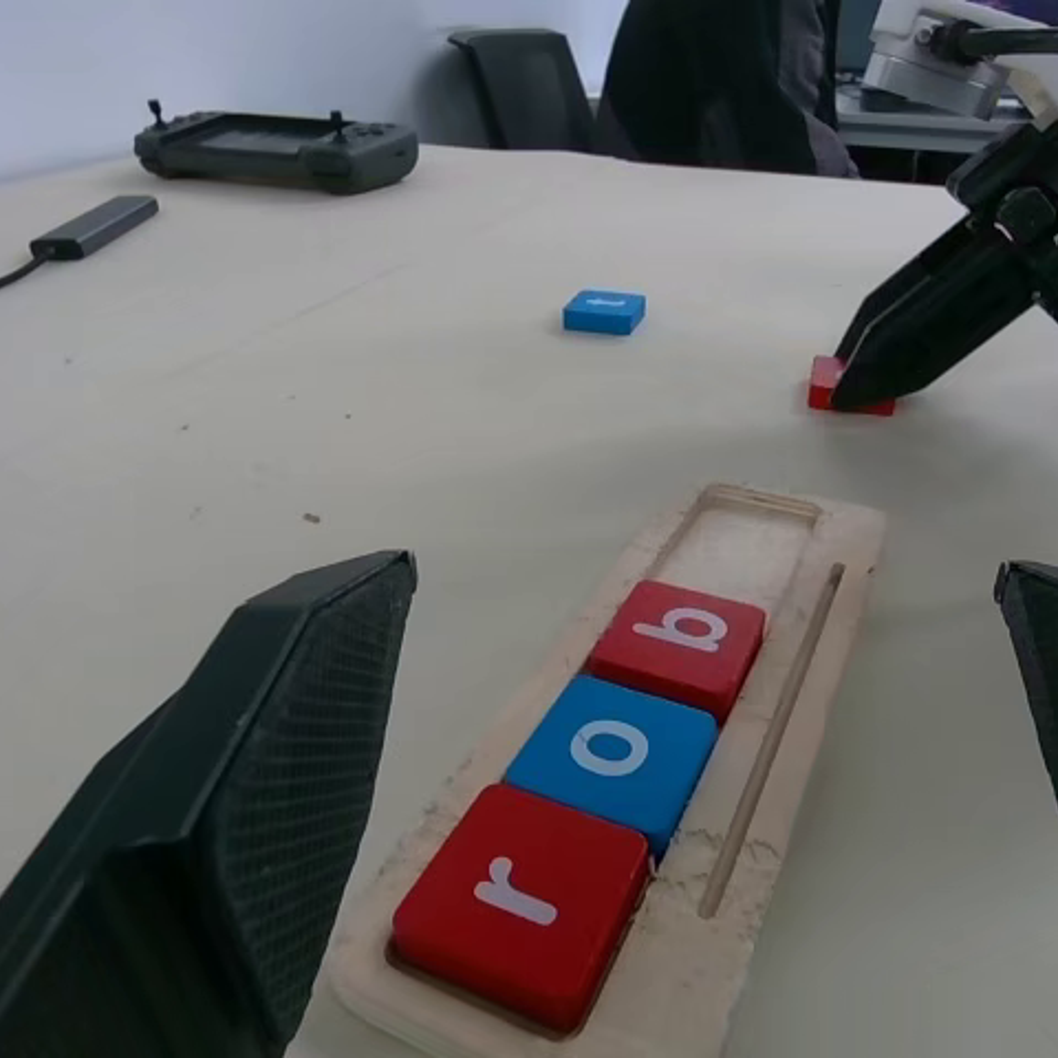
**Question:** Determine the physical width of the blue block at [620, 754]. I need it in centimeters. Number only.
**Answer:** 3.0

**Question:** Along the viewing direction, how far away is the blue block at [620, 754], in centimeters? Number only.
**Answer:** 14.8

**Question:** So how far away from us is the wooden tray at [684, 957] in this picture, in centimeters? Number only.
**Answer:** 12.1

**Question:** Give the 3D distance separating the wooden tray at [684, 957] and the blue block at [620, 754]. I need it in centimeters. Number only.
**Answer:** 3.6

